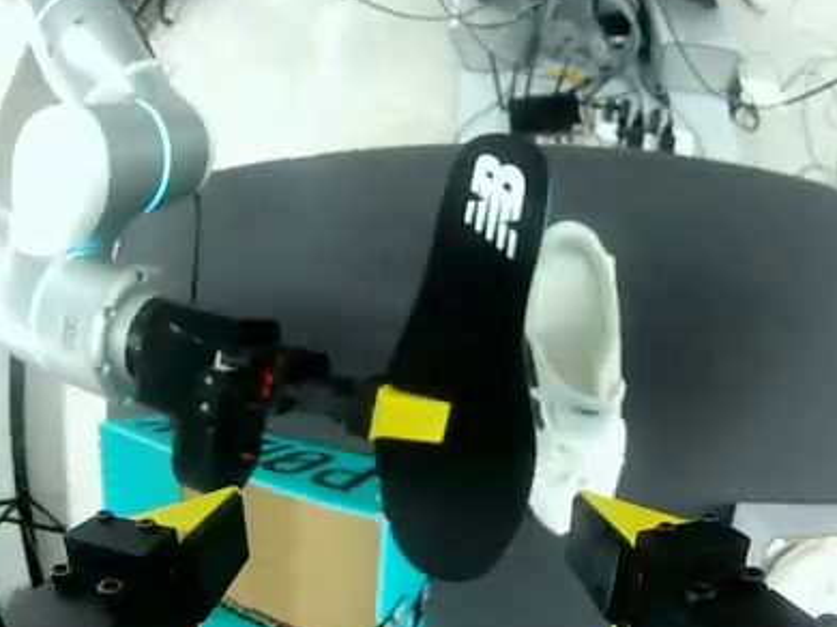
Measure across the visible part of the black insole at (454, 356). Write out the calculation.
Physical size ≈ 6.7 cm
Edge pixels: (396, 353), (525, 360)
Apparent size = √((525 − 396)² + (360 − 353)²) = 129 px
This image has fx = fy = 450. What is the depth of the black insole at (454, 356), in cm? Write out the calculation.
Distance from the camera = focal length × physical size ÷ apparent size = 450 × 6.7 ÷ 129 = 23.4 cm
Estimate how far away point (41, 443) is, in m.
2.08
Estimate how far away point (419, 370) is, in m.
0.24
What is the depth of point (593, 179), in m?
0.45
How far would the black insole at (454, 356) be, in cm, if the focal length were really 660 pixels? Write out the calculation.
Distance from the camera = focal length × physical size ÷ apparent size = 660 × 6.7 ÷ 129 = 34.3 cm
